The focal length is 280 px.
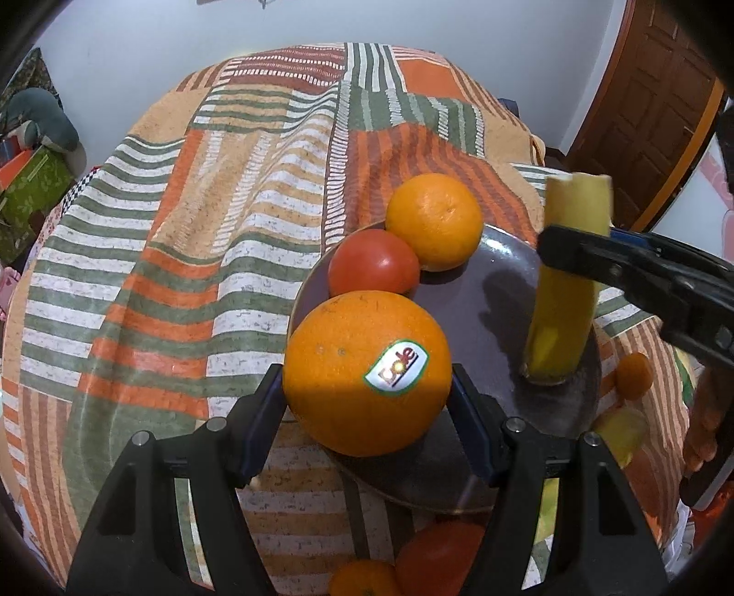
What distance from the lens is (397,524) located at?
0.101m

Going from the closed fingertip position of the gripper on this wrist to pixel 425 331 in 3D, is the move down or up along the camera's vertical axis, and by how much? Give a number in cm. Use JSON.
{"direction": "up", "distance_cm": 2.3}

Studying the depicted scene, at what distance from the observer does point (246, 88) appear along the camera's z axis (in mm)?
279

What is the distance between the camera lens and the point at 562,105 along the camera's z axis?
1222mm

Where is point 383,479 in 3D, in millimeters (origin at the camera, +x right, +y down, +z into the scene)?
(7, 81, 105)

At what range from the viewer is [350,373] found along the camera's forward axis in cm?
8.4

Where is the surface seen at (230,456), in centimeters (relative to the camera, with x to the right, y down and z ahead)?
(-3.8, 4.4, 6.2)

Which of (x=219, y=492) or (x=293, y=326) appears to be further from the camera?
(x=293, y=326)

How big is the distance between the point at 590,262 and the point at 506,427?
6.8 centimetres

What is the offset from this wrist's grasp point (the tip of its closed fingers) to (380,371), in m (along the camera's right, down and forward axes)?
(0.004, -0.012, -0.048)

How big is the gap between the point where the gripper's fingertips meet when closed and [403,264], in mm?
54

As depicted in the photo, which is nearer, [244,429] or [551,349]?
[244,429]

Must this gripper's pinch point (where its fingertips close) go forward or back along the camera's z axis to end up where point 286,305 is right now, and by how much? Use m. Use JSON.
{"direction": "forward", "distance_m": 0.032}

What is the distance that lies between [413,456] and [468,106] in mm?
438

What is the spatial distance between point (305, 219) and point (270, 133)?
16.8cm

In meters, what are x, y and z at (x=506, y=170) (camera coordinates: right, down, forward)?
(0.157, -0.142, 0.270)

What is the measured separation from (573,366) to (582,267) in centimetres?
6.5

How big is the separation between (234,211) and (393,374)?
200 millimetres

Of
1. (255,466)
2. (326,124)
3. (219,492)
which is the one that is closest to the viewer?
(219,492)

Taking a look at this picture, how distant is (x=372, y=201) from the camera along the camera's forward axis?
0.700 feet

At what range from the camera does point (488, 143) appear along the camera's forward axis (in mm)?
338

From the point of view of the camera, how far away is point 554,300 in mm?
109

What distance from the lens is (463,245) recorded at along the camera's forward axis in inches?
6.33

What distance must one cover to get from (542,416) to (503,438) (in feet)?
0.290

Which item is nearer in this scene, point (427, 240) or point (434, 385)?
point (434, 385)

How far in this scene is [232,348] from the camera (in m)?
0.138

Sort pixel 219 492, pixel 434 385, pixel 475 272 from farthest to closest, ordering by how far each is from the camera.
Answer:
pixel 475 272 > pixel 434 385 > pixel 219 492
